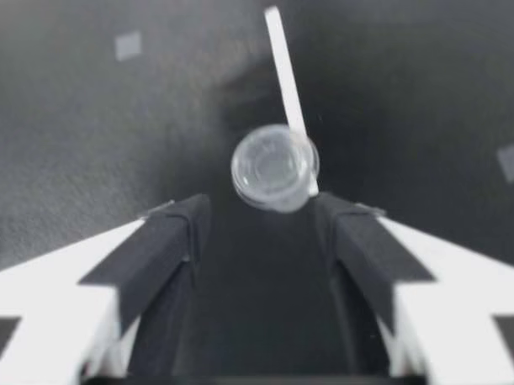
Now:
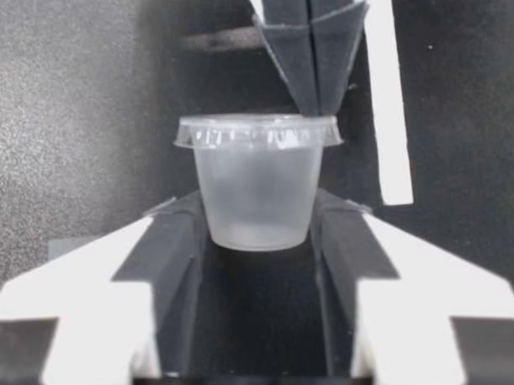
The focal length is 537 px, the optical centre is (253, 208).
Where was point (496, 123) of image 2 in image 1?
[355, 137]
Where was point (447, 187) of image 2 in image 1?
[333, 172]
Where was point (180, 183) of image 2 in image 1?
[192, 194]
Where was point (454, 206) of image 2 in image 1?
[338, 180]
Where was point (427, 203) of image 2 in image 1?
[324, 181]
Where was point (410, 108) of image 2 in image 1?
[310, 137]
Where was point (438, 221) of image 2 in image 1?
[330, 189]
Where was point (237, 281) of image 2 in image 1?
[227, 238]
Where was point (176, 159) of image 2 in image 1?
[189, 183]
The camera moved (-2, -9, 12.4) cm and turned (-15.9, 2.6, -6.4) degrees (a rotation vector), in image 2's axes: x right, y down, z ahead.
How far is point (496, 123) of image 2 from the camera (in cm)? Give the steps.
In image 1: (355, 137)
Lens distortion: small
With the camera's turn undone = (355, 137) rotated by (15.9, -2.6, 6.4) degrees = (353, -11)
Disparity in x = 353 − 496 = -143 px
Pixels from centre = 353 − 253 = 100 px
Depth = (focal length × move right − pixels from centre × move ahead) / disparity = (537 × (-2) − 100 × 12.4) / (-143) = (-1074 − 1240) / (-143) = -2314 / (-143) = 16.2 cm
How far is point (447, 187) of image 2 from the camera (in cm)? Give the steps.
In image 1: (333, 172)
Lens distortion: small
With the camera's turn undone = (333, 172) rotated by (15.9, -2.6, 6.4) degrees = (324, 25)
Disparity in y = 25 − 187 = -162 px
Pixels from centre = 25 − 208 = -183 px
Depth = (focal length × move down − pixels from centre × move ahead) / disparity = (537 × (-9) − (-183) × 12.4) / (-162) = (-4833 − (-2269.2)) / (-162) = -2563.8 / (-162) = 15.8 cm
